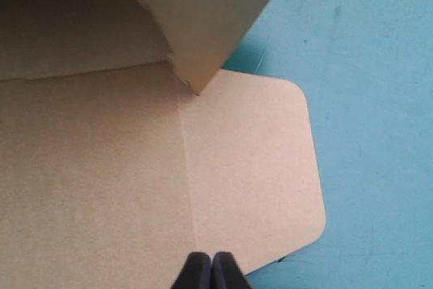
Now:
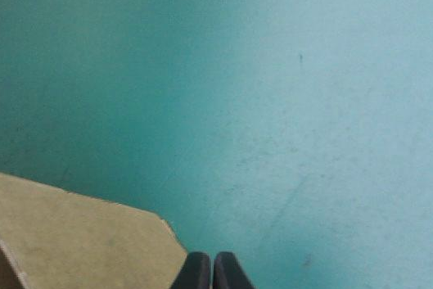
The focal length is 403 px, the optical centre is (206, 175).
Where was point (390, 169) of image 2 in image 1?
out of view
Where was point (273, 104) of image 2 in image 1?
out of view
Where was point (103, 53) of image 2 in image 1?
out of view
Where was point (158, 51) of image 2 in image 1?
out of view
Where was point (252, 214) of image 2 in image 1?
out of view
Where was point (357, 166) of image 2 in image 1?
out of view
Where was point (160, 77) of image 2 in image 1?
out of view
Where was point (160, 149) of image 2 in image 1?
out of view
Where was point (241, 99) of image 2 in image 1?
out of view
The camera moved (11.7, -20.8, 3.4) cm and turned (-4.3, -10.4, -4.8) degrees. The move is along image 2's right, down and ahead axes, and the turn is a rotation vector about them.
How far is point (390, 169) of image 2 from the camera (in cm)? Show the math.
In image 1: out of view, so can't triangulate
Estimated depth: about 27.0 cm
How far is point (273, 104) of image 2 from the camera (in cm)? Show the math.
In image 1: out of view, so can't triangulate
Estimated depth: about 29.3 cm
